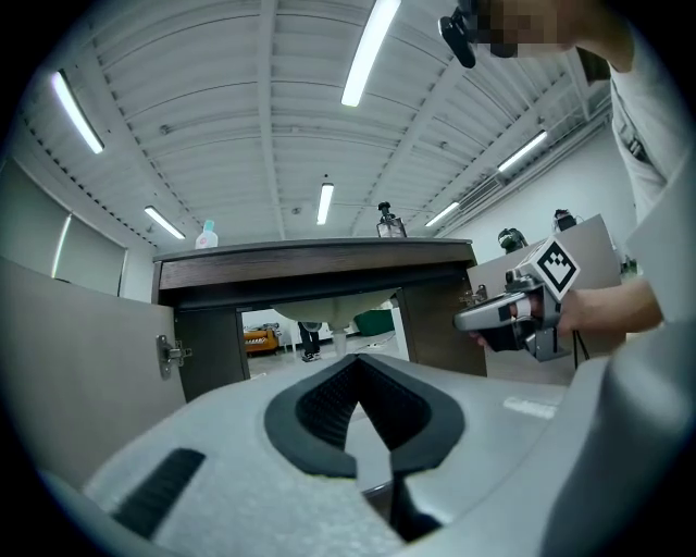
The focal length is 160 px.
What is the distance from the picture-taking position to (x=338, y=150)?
2.172 metres

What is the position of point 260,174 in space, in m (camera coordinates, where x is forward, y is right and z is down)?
(2.255, -1.515, -1.664)

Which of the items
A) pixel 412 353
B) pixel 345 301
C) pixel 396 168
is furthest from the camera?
pixel 396 168

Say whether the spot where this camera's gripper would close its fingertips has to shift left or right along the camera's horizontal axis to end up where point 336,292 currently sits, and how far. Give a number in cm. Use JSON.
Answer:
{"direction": "left", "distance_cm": 3.8}

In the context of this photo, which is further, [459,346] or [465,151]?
[465,151]

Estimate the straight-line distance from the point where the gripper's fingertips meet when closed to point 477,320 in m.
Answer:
0.175

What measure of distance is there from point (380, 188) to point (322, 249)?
126.34 inches

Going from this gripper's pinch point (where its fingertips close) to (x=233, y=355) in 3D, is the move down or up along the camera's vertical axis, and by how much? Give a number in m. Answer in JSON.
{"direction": "down", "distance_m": 0.222}

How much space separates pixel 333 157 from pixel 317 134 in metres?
0.482

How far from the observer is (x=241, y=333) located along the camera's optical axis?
57.6 centimetres

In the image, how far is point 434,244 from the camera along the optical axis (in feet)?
1.293

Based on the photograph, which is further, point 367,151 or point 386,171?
point 386,171

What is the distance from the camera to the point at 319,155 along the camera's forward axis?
7.161ft

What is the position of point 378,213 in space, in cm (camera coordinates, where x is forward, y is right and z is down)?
(411.7, 68.7, -161.4)

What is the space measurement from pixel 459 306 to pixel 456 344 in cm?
14.5

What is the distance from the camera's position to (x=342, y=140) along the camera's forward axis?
78.94 inches

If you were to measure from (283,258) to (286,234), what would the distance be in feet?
14.472

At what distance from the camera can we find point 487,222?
371.1cm

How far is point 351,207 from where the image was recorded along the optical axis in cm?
370.3

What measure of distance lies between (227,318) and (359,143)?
8.970 feet

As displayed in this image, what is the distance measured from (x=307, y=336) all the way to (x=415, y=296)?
7.458ft

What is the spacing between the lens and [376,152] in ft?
7.580

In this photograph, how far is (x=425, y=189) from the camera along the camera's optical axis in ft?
11.109

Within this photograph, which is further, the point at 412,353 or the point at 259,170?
the point at 259,170

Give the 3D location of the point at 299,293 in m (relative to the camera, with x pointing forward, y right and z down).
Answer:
(0.285, -0.094, 0.031)

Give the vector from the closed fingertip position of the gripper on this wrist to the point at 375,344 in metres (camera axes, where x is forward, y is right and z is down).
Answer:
(2.589, 0.390, 1.132)

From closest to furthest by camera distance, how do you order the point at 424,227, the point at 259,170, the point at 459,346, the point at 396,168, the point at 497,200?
the point at 459,346 → the point at 259,170 → the point at 396,168 → the point at 497,200 → the point at 424,227
